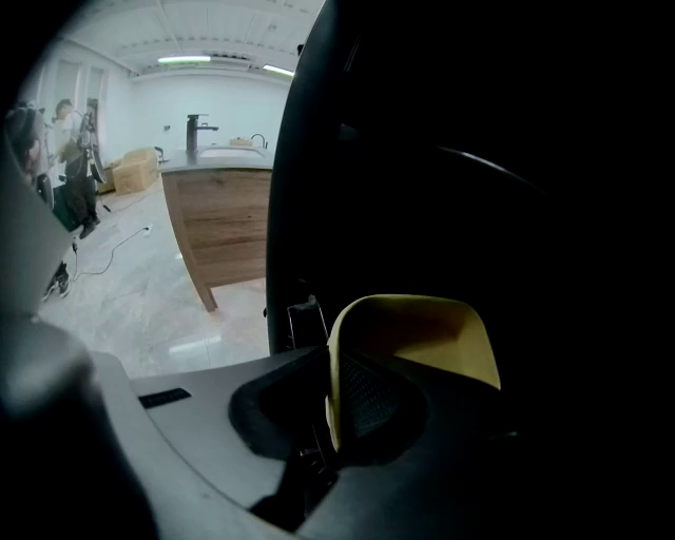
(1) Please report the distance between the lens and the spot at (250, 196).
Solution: 51.5 centimeters.
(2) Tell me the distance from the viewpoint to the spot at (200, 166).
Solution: 35.4 centimeters.
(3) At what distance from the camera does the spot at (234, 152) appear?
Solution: 69.1 centimeters.
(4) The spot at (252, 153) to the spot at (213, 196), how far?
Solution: 50.7 centimeters.
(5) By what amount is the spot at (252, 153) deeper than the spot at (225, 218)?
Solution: 21.9 centimeters.
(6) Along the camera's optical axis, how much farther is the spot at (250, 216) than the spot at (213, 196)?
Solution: 13.2 centimeters.
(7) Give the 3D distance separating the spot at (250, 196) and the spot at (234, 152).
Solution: 49.5 centimeters.
